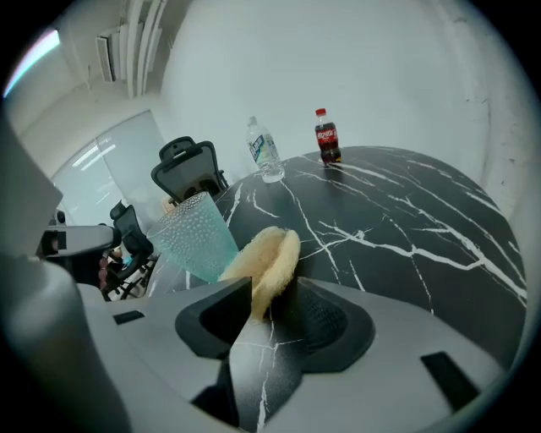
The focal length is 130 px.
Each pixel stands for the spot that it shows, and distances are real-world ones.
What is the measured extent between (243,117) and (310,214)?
1064 millimetres

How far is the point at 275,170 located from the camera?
1.196 ft

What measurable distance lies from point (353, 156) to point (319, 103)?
429 mm

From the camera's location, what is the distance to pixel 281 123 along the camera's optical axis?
0.724 metres

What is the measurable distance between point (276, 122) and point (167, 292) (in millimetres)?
971

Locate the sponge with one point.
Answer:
(266, 262)

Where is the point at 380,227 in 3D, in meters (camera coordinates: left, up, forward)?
(-0.129, -0.014, 0.124)

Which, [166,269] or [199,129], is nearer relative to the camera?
[166,269]

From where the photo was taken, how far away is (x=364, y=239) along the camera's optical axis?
0.122 meters

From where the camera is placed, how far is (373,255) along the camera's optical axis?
0.342 feet

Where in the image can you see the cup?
(193, 236)

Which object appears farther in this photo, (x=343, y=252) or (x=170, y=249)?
(x=343, y=252)

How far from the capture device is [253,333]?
88 mm

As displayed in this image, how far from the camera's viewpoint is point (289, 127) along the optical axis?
2.324 ft

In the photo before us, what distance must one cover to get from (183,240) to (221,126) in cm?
137.0

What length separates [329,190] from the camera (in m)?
0.230

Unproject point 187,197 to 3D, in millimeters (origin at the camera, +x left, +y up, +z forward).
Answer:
(696, 157, 942)

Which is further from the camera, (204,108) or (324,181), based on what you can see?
(204,108)

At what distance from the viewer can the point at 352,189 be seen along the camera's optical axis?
0.673ft
